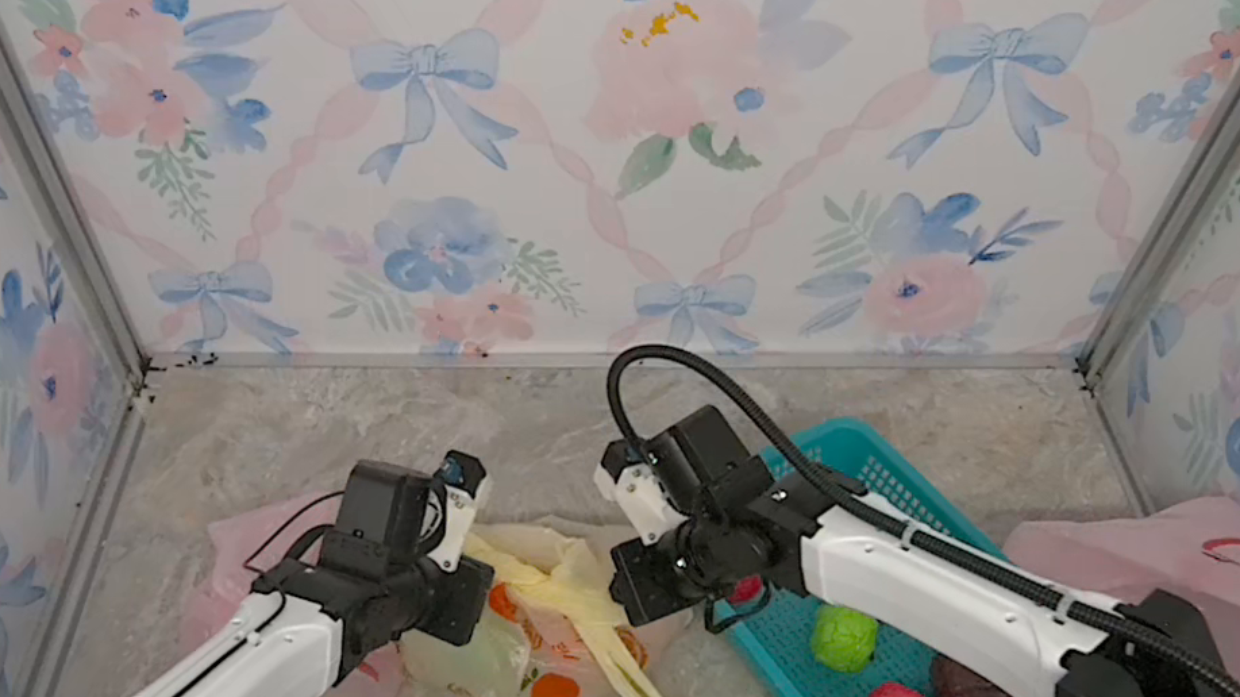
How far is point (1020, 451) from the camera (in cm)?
115.8
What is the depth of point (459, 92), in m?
1.01
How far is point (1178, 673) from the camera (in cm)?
47.4
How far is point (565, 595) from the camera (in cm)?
89.0
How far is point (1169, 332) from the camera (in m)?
1.15
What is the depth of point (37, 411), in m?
1.07
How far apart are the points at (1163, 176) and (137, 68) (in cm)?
106.1
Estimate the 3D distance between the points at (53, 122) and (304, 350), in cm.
37.6
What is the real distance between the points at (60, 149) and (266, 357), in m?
0.33
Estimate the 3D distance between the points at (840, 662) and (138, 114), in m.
0.88
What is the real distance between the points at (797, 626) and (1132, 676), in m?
0.52
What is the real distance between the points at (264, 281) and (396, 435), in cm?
24.2
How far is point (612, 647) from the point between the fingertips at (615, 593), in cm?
4.8
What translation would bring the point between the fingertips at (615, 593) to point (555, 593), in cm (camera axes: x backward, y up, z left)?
1.1, 0.1, 5.3
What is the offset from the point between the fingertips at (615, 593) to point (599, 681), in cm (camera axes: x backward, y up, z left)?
-0.2, -7.9, 1.4
